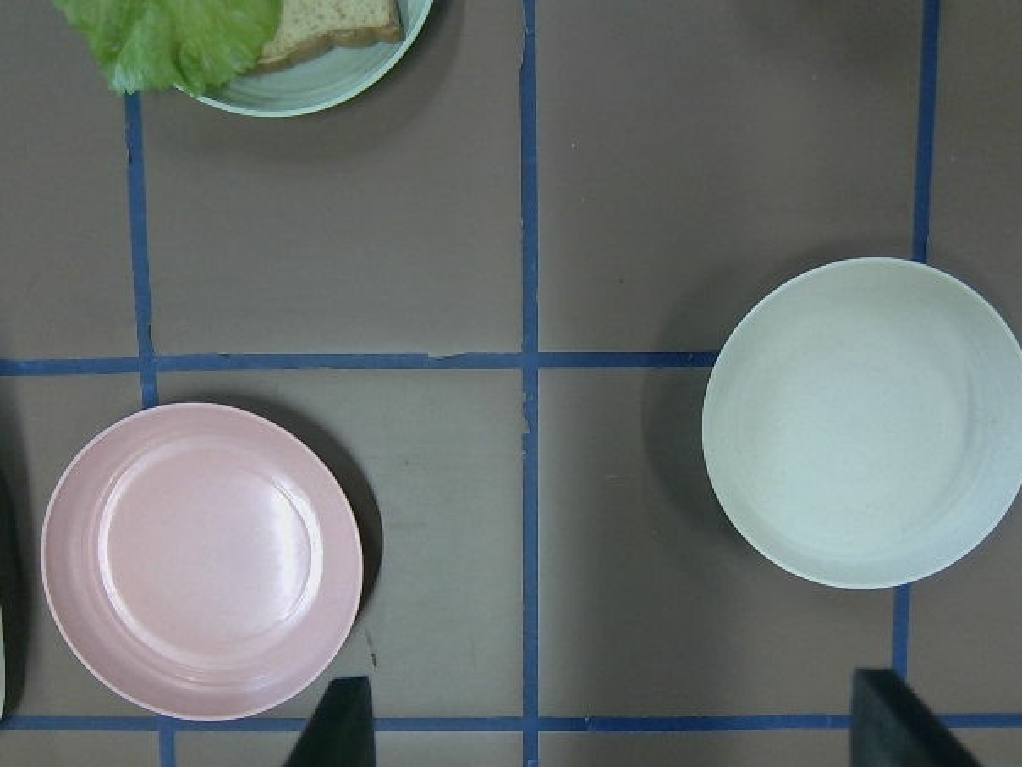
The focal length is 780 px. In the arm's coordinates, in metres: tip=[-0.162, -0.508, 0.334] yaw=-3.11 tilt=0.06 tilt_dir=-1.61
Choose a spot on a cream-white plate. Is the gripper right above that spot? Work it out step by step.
Cream-white plate: pixel (870, 398)
Going straight down, the gripper lands at: (567, 472)
Offset right in the image: about 0.191 m
Offset up in the image: about 0.044 m
Image right, in the arm's axes = (cos(yaw), sin(yaw)) = (cos(-3.11), sin(-3.11)) = (-1.000, -0.032)
Image up, in the arm's axes = (-sin(yaw), cos(yaw)) = (0.032, -1.000)
Move = offset right * image right + offset up * image up = 0.191 * (-1.000, -0.032) + 0.044 * (0.032, -1.000) = (-0.190, -0.050) m
Goal = tip + move = (-0.162, -0.508) + (-0.190, -0.050) = (-0.352, -0.558) m
Length of the move = sqrt((-0.190)^2 + (-0.050)^2) = 0.196 m
Lined up (within 0.02 m)? 0.196 >= 0.02, so no
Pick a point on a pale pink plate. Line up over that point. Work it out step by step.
Pale pink plate: pixel (200, 542)
Going straight down, the gripper lands at: (567, 472)
Offset right in the image: about -0.239 m
Offset up in the image: about -0.040 m
Image right, in the arm's axes = (cos(yaw), sin(yaw)) = (cos(-3.11), sin(-3.11)) = (-1.000, -0.032)
Image up, in the arm's axes = (-sin(yaw), cos(yaw)) = (0.032, -1.000)
Move = offset right * image right + offset up * image up = -0.239 * (-1.000, -0.032) + (-0.040) * (0.032, -1.000) = (0.238, 0.048) m
Goal = tip + move = (-0.162, -0.508) + (0.238, 0.048) = (0.076, -0.460) m
Length of the move = sqrt(0.238^2 + 0.048^2) = 0.243 m
Lined up already (within 0.02 m)? 0.243 >= 0.02, so no
